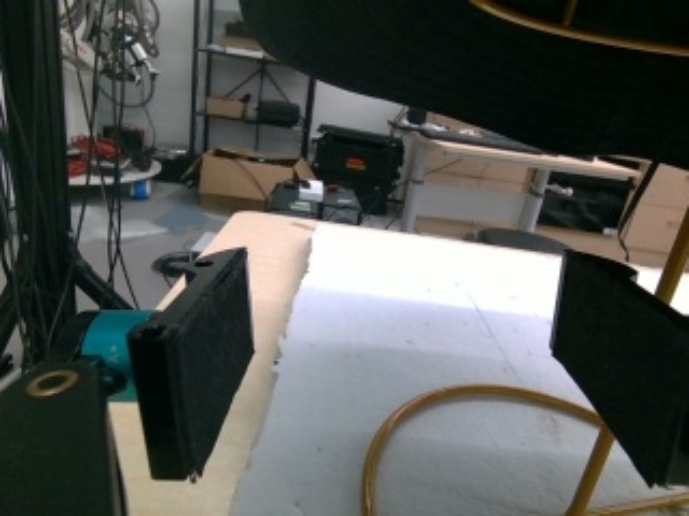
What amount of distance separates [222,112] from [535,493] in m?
3.184

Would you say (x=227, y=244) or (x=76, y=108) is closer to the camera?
(x=227, y=244)

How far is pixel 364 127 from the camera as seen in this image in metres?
3.318

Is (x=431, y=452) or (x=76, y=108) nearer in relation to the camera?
(x=431, y=452)

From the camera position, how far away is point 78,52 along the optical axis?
2.366m

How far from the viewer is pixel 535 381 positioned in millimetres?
281

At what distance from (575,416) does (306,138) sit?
10.329ft

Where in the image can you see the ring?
(461,405)

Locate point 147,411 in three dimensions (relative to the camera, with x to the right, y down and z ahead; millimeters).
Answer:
(-30, 23, 71)

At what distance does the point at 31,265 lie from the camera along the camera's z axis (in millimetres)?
980

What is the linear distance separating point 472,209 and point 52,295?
169.4 centimetres

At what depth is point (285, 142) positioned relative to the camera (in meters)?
3.319

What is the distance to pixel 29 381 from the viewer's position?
65 mm

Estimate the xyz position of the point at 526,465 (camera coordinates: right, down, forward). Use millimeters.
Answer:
(84, 96, 212)

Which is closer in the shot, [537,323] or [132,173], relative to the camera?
[537,323]

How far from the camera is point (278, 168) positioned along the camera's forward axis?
8.606ft

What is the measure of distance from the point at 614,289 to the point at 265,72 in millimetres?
3465

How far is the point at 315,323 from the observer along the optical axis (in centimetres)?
31.1
